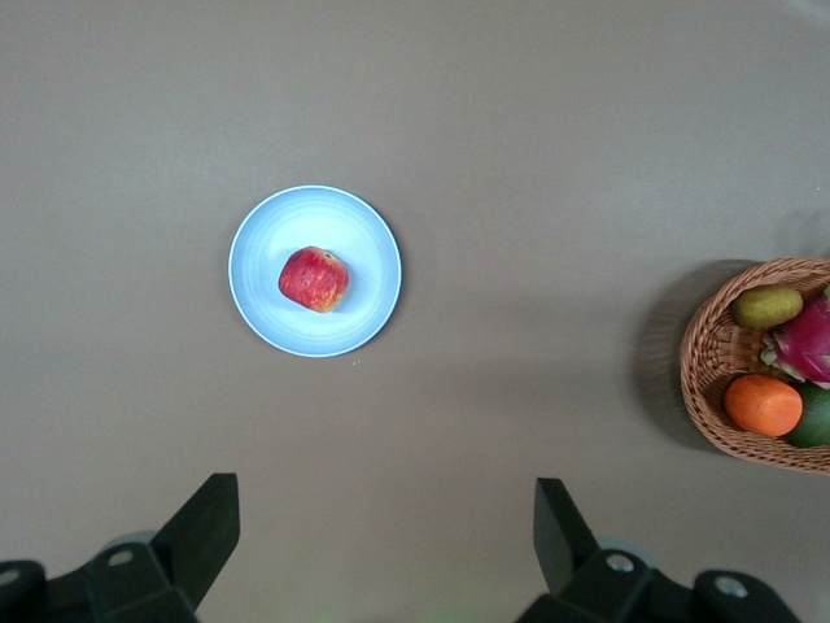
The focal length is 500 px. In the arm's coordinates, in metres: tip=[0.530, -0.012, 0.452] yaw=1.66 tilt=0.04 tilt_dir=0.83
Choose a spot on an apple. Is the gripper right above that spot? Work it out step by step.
Apple: pixel (315, 275)
Going straight down, the gripper lands at: (400, 323)
Error right in the picture ≈ -0.088 m
Error up in the picture ≈ 0.063 m
Picture right, in the arm's axes = (cos(yaw), sin(yaw)) = (cos(1.66), sin(1.66)) = (-0.089, 0.996)
Picture up, in the arm's axes = (-sin(yaw), cos(yaw)) = (-0.996, -0.089)
Move = error right · picture right + error up · picture up = -0.088 · (-0.089, 0.996) + 0.063 · (-0.996, -0.089) = (-0.055, -0.093) m
Goal = tip + move = (0.530, -0.012) + (-0.055, -0.093) = (0.475, -0.105) m
Distance to move = √((-0.055)² + (-0.093)²) = 0.108 m
Lined up (within 0.02 m)? 0.108 ≥ 0.02, so no
